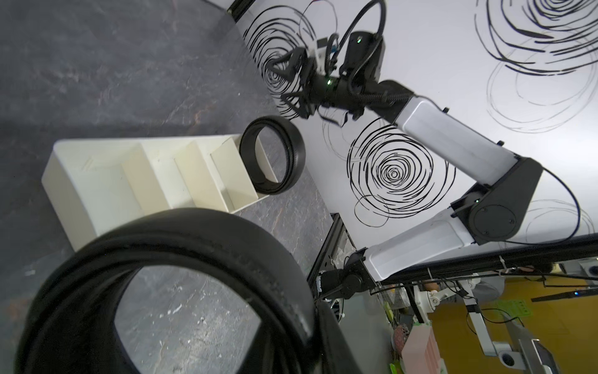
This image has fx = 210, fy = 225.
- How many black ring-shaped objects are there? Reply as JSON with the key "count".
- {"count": 2}
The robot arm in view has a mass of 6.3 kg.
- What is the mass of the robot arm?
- 6.3 kg
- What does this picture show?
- A tilted view of a grey marbled surface with a white divided box and black ring-shaped items, beside a robot arm and a white wall with black swirl patterns.
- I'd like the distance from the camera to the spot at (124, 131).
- 29 cm
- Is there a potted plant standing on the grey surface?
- No, there is no potted plant on the grey surface.
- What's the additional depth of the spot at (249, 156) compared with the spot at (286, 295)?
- 35 cm
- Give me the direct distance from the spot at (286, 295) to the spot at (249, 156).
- 37 cm
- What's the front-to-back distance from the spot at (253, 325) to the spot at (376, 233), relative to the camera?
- 42 cm
